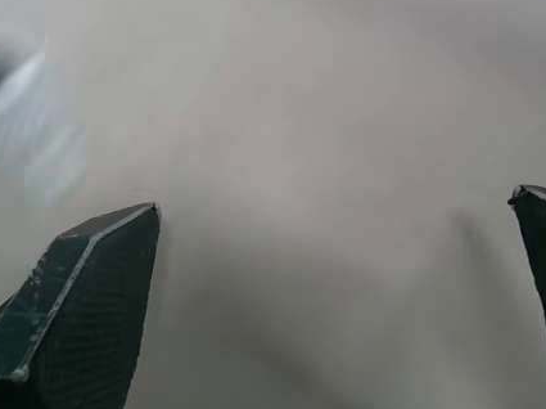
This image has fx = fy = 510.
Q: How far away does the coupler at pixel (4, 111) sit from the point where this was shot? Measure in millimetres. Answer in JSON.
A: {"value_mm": 133}
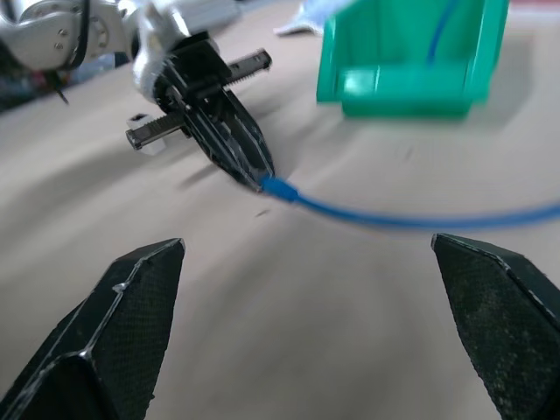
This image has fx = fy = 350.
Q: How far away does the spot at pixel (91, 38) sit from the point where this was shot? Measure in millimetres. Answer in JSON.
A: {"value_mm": 257}
